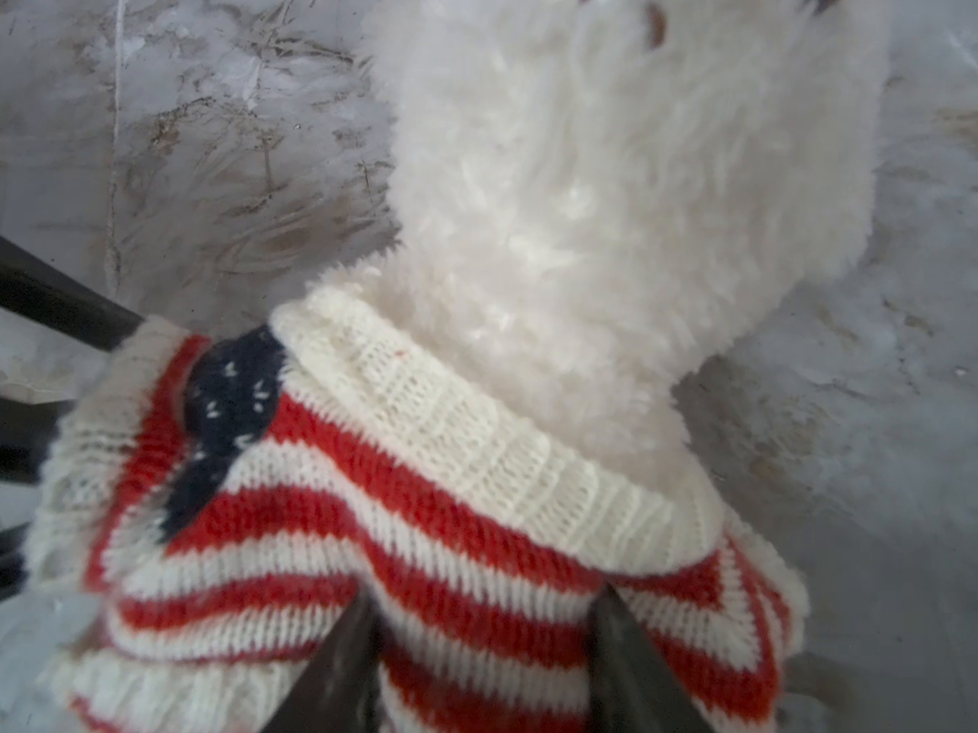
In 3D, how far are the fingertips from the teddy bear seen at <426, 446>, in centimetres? 3.9 cm.
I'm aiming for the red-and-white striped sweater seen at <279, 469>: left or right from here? My answer: left.
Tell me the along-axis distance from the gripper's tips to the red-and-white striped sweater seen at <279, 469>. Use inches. The red-and-white striped sweater seen at <279, 469>: 0.2 in.
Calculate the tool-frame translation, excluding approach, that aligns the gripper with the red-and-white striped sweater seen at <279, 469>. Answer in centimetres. Move the gripper 3.8 cm left and 2.9 cm up.
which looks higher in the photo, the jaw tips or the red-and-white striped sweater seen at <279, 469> The red-and-white striped sweater seen at <279, 469> is higher in the photo.
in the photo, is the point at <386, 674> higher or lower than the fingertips In the photo, the point at <386, 674> appears lower than the fingertips.
